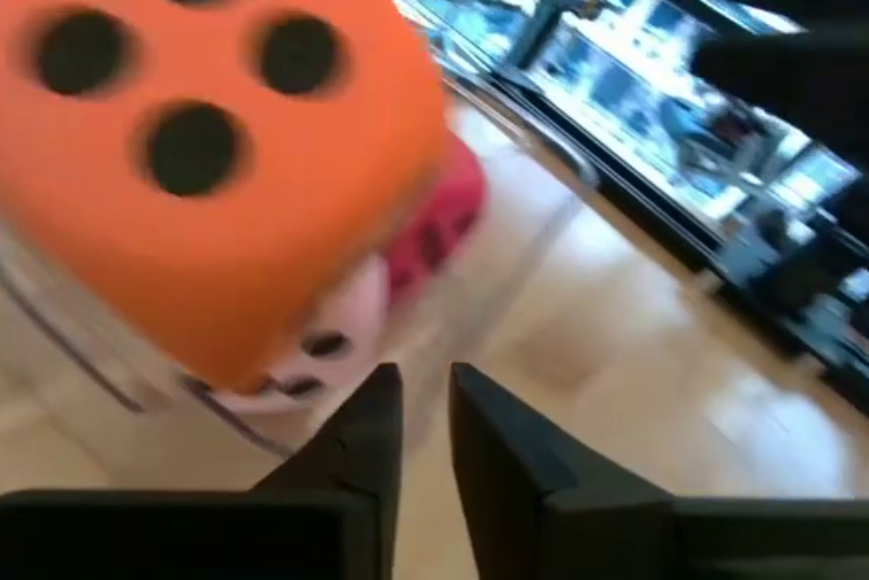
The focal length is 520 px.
> How far left/right, up/down and in/out from the fingertips is the orange die at column 197, row 161? (in cm) Answer in JSON. Positive means right and down and forward.
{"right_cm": -4.0, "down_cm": -4.6, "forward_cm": -0.6}
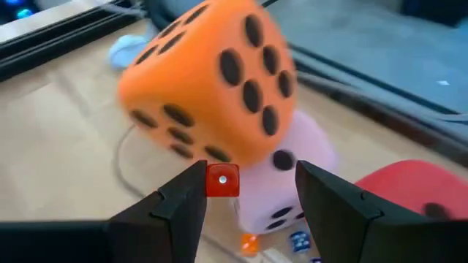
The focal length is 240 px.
> How far left/right, up/down and in/out from the fingertips is the orange die at column 208, row 84? (in cm) Answer in JSON. Positive means right and down and forward.
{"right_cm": -2.1, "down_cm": -3.8, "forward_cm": 0.7}
